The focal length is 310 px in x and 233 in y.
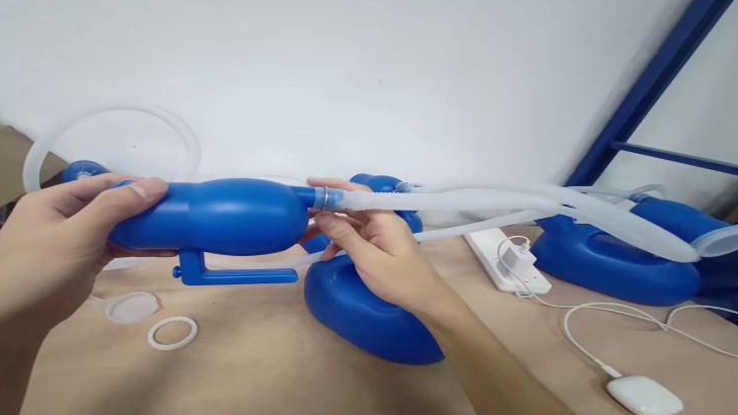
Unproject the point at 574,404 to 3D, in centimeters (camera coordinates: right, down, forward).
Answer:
(21.3, 27.9, 36.8)

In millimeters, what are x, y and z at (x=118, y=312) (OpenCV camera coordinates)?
(-334, 186, 356)

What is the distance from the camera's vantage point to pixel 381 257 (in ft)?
0.744

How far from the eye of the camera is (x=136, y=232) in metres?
0.154

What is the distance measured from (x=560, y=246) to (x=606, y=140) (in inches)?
12.73

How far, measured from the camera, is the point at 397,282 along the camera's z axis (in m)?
0.227

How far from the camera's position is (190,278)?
0.186m

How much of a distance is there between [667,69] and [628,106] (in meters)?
0.081

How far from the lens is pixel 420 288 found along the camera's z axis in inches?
9.05

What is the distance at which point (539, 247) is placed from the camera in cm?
63.2

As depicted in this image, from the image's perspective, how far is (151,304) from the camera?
379 mm

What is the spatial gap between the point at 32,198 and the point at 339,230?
7.49 inches

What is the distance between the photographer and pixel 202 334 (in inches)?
13.88

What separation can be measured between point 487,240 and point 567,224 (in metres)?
0.129

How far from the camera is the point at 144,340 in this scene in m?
0.326

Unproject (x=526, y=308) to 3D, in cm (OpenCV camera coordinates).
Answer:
(23.0, 20.2, 51.5)
